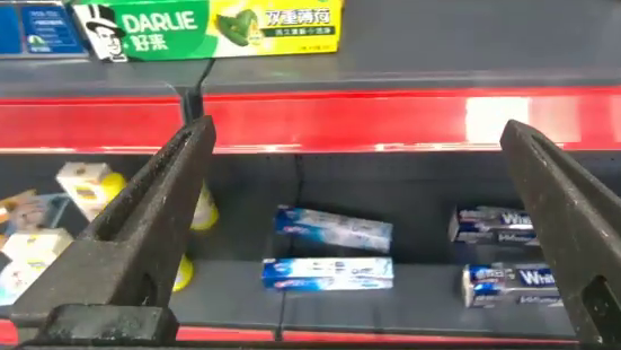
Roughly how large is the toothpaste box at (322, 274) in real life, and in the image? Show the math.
True span ≈ 19.1 cm
Endpoints: (263, 274), (392, 274)
Span in pixels = 392 - 263 = 129 px
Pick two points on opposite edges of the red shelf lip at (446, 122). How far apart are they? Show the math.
True span ≈ 4.0 cm
Endpoints: (446, 89), (447, 150)
Span in pixels = sqrt((447 - 446)^2 + (150 - 89)^2) = 61 px
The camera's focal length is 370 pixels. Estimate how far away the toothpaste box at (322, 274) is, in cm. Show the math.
Depth = focal length * true span / span in pixels = 370 * 19.1 / 129 = 54.8 cm
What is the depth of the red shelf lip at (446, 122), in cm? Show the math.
Depth = focal length * true span / span in pixels = 370 * 4.0 / 61 = 24.3 cm
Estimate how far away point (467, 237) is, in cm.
59.7
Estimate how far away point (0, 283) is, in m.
0.556
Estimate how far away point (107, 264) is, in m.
0.072
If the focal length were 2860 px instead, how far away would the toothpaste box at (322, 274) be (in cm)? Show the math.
Depth = focal length * true span / span in pixels = 2860 * 19.1 / 129 = 423.5 cm
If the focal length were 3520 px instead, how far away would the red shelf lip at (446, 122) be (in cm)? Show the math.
Depth = focal length * true span / span in pixels = 3520 * 4.0 / 61 = 230.8 cm
